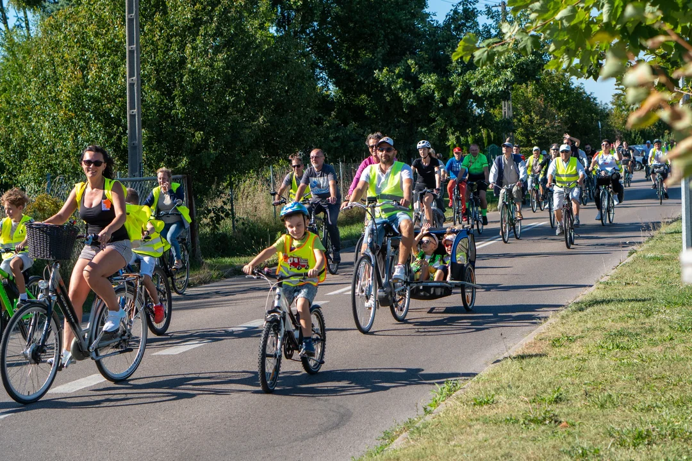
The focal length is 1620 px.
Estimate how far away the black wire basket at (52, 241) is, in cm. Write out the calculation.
Edge pixels: (26, 233), (78, 233)
Physical size ≈ 38.2 cm
Size in pixels = 78 − 26 = 52 px
Distance from the camera = focal length × physical size ÷ size in pixels = 1620 × 38.2 ÷ 52 = 1190.1 cm
